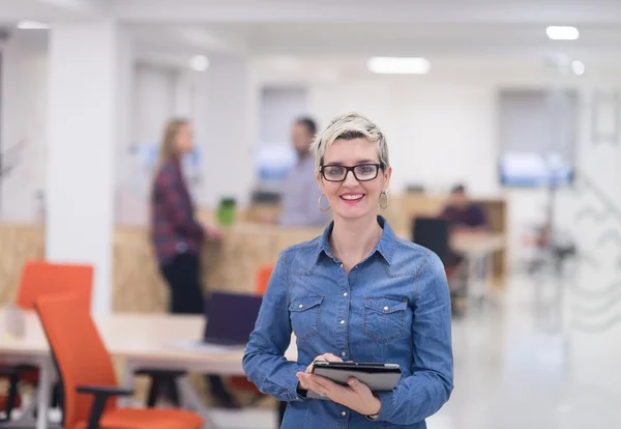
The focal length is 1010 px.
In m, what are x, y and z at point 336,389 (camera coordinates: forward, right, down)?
(2.24, 0.06, 0.39)

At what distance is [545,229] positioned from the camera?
1123cm

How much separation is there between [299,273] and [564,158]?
776cm

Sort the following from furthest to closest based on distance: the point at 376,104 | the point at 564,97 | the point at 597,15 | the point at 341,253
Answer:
1. the point at 376,104
2. the point at 564,97
3. the point at 597,15
4. the point at 341,253

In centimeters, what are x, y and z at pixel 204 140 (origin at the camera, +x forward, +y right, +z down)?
(1173, -123, -86)

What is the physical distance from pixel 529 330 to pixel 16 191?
595 cm

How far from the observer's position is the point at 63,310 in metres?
4.27

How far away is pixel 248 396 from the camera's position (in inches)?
263

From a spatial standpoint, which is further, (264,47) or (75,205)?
(264,47)

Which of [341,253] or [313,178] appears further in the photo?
[313,178]

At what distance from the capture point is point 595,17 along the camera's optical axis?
720cm

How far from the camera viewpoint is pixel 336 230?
2.46m

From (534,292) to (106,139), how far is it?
7.83 meters

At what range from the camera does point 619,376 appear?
8.12 m

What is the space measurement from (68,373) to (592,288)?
590cm

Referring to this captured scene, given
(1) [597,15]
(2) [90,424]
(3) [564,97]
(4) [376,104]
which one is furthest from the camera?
(4) [376,104]

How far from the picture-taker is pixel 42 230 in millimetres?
8023

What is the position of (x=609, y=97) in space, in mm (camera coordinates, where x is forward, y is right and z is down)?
(8508, 2513, -980)

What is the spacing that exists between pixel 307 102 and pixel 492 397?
465 inches

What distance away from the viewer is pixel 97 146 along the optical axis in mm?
7590

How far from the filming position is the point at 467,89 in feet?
59.7

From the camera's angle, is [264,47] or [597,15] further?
[264,47]

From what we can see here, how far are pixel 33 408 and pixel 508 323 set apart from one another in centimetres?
647
